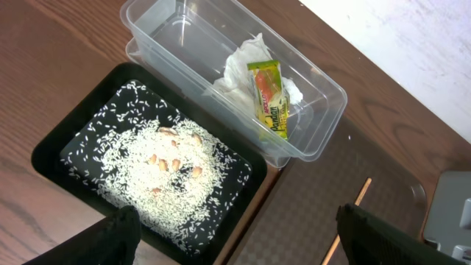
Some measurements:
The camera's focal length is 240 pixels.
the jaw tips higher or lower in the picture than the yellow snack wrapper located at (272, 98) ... lower
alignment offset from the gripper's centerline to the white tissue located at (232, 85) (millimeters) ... left 8, then down 34
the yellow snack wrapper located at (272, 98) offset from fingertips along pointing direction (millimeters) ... 310
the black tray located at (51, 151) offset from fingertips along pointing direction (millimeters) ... 207
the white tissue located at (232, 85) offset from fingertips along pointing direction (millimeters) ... 327
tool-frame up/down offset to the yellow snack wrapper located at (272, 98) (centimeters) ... down 5.0
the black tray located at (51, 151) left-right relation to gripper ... left
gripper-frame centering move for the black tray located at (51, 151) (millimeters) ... left 253, then down 92
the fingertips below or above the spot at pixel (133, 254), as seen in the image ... above
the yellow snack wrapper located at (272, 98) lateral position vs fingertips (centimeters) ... right 5.8
